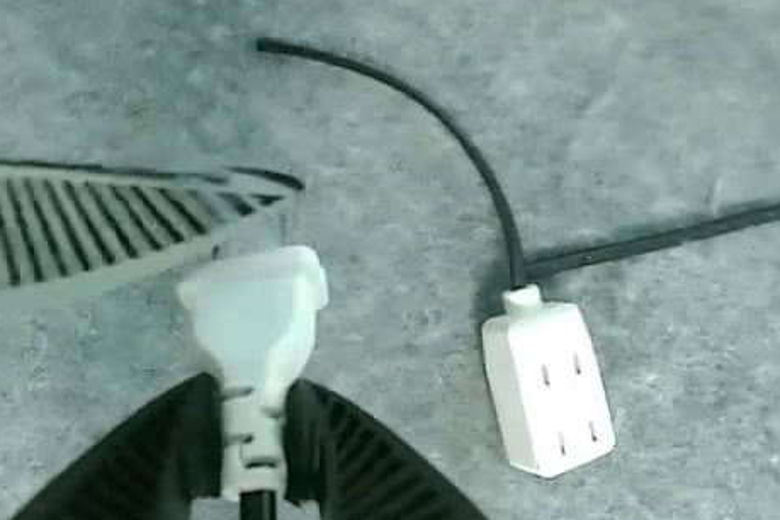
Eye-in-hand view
[request] If the white two-prong plug were picked up and set down at the white outlet socket, which way would it have moved across the image: left or right?
A. right
B. left
[reply] A.
[request] Do you think the white outlet socket is too wide for the gripper fingers if they open to 50 mm?
A. No
B. Yes
[reply] A.
[request] relative to the camera, is the white two-prong plug farther or closer than the white outlet socket?
A. closer
B. farther
[reply] A.
